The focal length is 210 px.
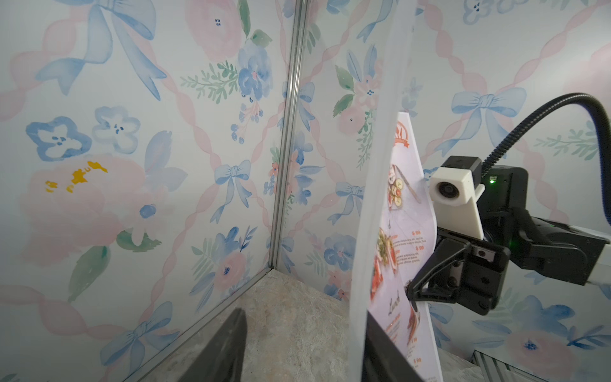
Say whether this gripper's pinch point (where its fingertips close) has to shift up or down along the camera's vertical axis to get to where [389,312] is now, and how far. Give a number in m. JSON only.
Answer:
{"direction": "down", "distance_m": 0.040}

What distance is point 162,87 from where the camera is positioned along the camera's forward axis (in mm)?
407

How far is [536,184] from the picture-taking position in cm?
52.4

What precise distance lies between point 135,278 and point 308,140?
0.615 meters

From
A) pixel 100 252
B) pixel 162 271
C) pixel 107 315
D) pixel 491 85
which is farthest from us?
pixel 491 85

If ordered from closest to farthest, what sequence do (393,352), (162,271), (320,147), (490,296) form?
(393,352), (490,296), (162,271), (320,147)

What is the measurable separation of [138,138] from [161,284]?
311mm

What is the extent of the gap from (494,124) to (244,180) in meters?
0.692

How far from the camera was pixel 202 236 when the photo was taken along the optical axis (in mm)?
573

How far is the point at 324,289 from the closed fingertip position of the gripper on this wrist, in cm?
84.0

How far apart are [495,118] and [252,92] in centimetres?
64.3

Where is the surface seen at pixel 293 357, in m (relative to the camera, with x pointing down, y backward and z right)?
(0.389, -0.546, -0.018)

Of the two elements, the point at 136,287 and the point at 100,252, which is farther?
the point at 136,287

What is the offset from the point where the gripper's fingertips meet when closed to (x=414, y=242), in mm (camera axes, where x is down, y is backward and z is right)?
(-8, -105, 107)

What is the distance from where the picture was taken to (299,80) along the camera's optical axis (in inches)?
29.77

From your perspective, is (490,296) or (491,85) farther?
(491,85)

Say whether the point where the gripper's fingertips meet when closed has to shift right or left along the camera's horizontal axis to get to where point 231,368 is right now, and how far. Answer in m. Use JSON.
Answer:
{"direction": "left", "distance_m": 0.025}

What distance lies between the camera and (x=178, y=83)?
1.412ft

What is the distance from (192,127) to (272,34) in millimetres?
371

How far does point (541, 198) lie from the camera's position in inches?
20.65

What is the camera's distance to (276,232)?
0.885 metres

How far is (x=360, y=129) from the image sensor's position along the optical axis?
0.698 meters

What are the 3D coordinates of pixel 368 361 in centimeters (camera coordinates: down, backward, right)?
(5.5, -7.4, 2.4)

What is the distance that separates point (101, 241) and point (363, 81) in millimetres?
739

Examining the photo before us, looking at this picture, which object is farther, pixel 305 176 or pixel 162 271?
pixel 305 176

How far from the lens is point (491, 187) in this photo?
26.7cm

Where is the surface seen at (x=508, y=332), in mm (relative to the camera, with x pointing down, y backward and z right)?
(368, -609, 594)
